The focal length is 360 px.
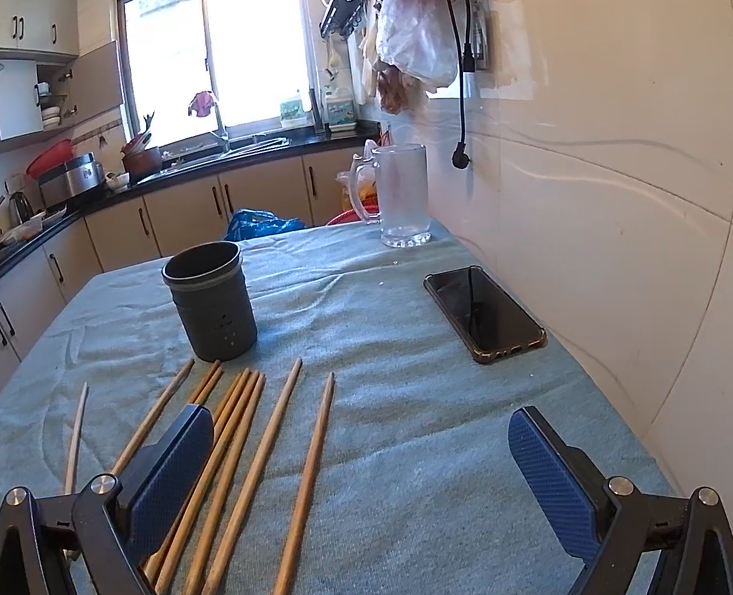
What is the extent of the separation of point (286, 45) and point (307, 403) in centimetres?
210.8

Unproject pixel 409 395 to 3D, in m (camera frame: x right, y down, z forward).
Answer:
(0.036, 0.080, 0.286)

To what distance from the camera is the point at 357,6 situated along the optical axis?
45.32 inches

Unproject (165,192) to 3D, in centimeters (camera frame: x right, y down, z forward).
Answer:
(-87.8, -46.5, 135.5)

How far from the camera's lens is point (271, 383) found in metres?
0.315

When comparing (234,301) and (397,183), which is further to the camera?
(397,183)

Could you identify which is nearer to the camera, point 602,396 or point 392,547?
point 392,547

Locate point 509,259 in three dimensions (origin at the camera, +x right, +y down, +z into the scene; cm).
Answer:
(27.0, -7.3, 64.1)

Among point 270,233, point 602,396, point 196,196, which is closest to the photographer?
point 602,396

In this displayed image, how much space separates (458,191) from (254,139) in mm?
1373

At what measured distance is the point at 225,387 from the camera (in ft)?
1.028

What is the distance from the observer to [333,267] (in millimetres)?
499

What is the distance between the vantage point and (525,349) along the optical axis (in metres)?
0.318

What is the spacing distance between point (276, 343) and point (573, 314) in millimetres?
420

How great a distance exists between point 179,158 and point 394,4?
1601 millimetres

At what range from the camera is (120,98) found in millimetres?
1483

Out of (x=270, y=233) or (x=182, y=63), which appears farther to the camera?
(x=182, y=63)

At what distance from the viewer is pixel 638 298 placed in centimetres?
33.8

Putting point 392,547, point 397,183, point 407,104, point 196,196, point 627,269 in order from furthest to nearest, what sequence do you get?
1. point 196,196
2. point 407,104
3. point 397,183
4. point 627,269
5. point 392,547

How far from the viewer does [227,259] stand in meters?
0.353

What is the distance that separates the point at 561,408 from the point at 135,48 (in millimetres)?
2529

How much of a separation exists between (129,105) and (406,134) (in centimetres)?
173.1

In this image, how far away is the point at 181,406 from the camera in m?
0.291
